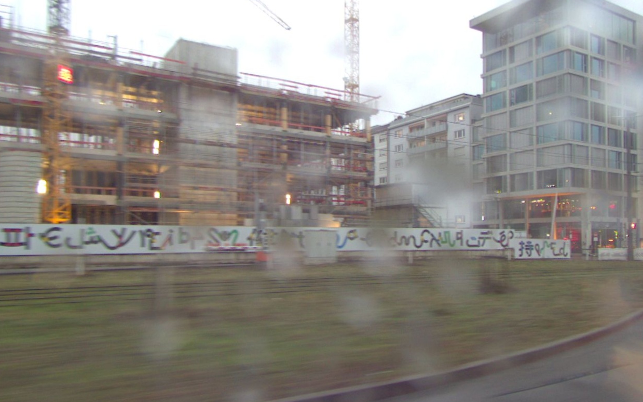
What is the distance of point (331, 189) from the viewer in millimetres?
53127

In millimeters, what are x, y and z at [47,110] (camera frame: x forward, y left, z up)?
(40537, 22095, 6983)

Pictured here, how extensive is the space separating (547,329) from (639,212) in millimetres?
86193

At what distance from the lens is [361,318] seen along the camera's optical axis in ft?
27.8

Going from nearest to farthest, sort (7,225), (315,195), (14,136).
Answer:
1. (7,225)
2. (14,136)
3. (315,195)

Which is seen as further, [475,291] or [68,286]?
[68,286]

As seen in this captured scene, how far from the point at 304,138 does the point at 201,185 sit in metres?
14.0

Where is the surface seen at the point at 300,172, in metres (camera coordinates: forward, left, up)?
(55.79, 2.28, 2.96)

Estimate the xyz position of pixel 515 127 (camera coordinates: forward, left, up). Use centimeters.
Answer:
(7782, -2861, 1036)

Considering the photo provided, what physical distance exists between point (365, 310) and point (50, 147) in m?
36.8

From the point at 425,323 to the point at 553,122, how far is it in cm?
7216

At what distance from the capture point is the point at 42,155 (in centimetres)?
3765

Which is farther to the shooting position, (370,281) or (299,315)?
(370,281)

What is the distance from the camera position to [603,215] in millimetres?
67230

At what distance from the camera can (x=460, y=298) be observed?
11617 millimetres

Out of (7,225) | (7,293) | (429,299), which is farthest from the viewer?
(7,225)

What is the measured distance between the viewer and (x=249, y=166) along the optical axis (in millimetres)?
50899

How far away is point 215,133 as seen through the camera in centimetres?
4837

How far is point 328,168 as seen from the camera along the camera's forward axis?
2187 inches

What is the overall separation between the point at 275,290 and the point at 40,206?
3012 centimetres

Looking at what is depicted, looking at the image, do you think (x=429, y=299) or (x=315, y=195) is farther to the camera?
(x=315, y=195)

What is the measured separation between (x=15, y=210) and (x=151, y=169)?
12401 millimetres

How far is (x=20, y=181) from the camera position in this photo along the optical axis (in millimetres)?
33747
